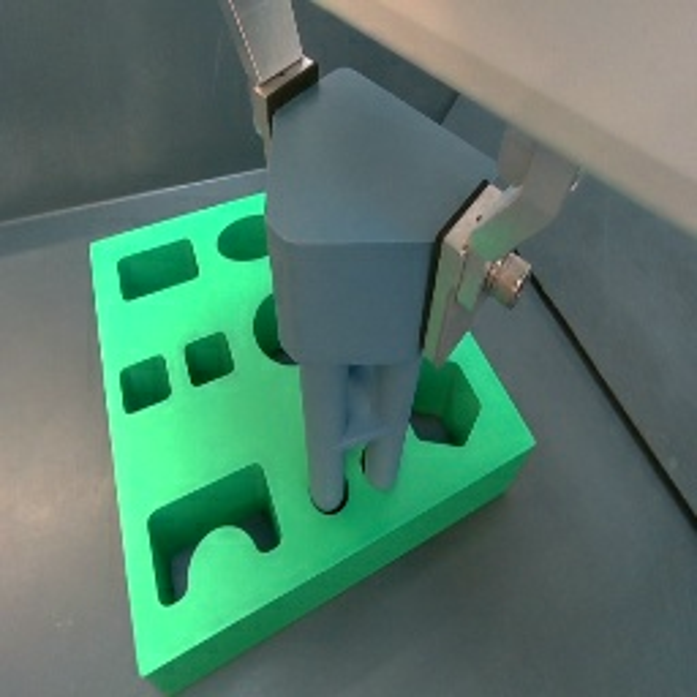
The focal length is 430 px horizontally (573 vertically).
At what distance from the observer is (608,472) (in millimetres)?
303

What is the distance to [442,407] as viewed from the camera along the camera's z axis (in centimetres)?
30.7

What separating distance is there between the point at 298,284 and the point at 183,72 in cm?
33.3

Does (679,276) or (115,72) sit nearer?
(679,276)

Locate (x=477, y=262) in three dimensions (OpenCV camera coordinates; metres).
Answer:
(0.035, -0.016, 0.107)

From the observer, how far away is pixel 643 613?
25.8 cm

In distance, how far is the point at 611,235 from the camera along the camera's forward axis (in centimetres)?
34.1

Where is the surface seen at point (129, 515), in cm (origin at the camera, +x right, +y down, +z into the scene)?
(-10.8, 6.4, 21.5)

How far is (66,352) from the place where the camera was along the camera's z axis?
321 millimetres

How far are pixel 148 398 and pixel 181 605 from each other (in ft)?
0.384

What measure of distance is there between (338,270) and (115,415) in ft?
0.610

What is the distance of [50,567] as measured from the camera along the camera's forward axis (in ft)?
0.811

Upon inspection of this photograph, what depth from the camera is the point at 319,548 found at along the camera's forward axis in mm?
215

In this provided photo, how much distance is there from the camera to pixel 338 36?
402mm

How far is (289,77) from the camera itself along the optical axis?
14.0 centimetres

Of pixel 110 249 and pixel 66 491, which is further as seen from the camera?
pixel 110 249

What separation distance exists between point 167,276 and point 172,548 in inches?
6.12

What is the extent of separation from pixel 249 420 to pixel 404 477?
92 mm

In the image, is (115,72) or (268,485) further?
(115,72)

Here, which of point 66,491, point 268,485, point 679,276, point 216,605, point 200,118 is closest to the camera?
point 216,605

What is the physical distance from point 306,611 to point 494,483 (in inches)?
4.94

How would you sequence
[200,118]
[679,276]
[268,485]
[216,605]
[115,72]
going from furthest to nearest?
[200,118]
[115,72]
[679,276]
[268,485]
[216,605]

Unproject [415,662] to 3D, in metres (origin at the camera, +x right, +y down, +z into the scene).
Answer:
(0.042, 0.133, 0.237)
